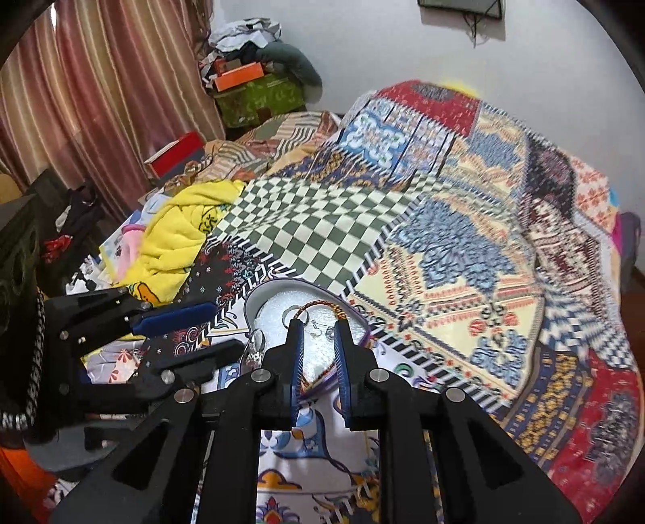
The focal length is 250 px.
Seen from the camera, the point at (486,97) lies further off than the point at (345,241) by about fifty-five centimetres.
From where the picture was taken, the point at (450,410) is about six centimetres away.
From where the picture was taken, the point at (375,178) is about forty-two centimetres away.
